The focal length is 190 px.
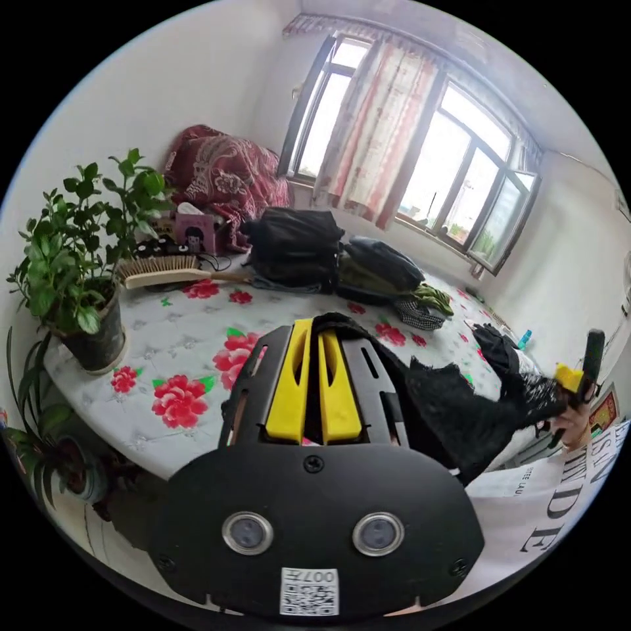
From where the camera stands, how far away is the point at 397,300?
2.650 ft

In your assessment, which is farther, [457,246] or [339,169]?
[457,246]

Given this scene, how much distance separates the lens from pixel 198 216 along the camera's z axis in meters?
0.634

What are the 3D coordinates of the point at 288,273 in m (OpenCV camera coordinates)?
(-0.113, -0.184, 0.693)

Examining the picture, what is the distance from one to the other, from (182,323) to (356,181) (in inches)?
68.38

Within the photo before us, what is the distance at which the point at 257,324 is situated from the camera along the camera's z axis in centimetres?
55.6

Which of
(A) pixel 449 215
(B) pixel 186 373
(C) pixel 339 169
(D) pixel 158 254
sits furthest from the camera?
(A) pixel 449 215

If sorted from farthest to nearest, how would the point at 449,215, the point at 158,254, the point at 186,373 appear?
the point at 449,215, the point at 158,254, the point at 186,373

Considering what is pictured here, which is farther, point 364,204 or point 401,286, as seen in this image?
point 364,204

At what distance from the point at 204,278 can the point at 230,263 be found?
20.7 centimetres

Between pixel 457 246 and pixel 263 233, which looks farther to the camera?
pixel 457 246

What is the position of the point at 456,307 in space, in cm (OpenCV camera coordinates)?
(116.8, -11.6, 130.0)

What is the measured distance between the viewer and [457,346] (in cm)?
82.1

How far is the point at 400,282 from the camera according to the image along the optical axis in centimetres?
70.8

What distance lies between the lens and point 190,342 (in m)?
0.434

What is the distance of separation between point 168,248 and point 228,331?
1.593 ft

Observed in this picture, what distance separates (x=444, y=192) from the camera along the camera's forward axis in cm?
153.6

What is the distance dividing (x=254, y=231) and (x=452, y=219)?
2419 mm

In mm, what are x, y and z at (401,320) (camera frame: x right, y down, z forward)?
(403, -7, 834)

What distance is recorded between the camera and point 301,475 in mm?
44

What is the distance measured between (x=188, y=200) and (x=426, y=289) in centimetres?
123.0

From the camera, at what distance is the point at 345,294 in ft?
2.676

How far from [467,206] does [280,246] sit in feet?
8.266
